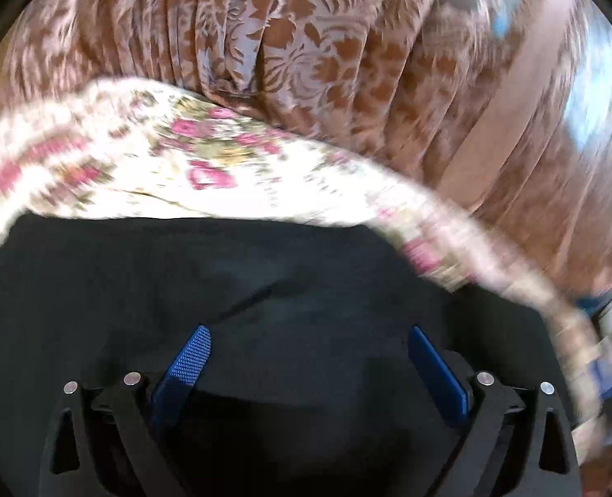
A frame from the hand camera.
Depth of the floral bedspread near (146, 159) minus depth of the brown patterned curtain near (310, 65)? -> about -0.107 m
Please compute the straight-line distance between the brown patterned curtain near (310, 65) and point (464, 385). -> about 0.437 m
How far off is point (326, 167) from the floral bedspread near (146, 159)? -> about 0.234 m
